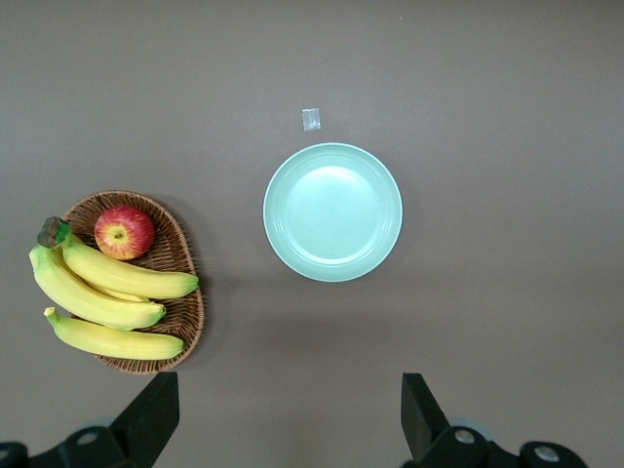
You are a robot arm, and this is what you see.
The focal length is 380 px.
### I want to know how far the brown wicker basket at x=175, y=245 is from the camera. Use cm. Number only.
55.9

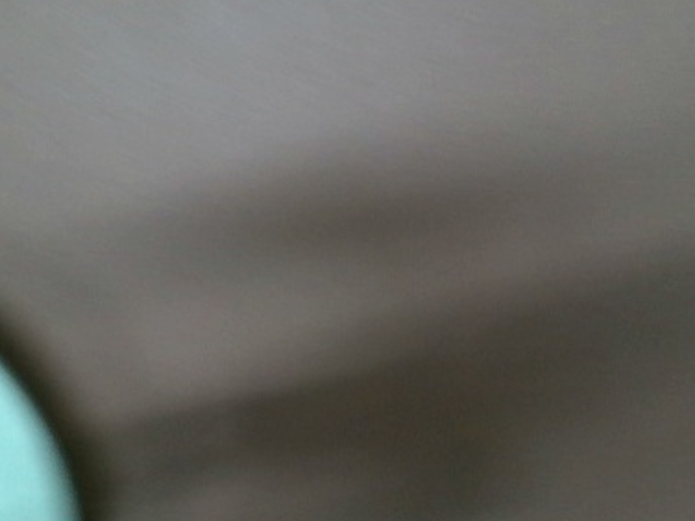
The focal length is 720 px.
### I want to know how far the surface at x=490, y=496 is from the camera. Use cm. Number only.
25.4

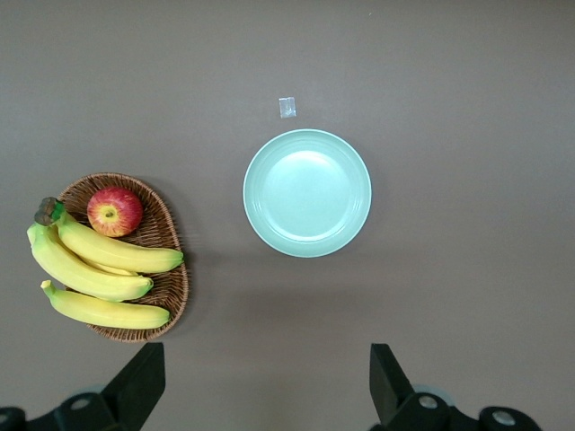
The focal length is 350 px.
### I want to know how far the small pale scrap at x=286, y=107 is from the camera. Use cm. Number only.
54.5

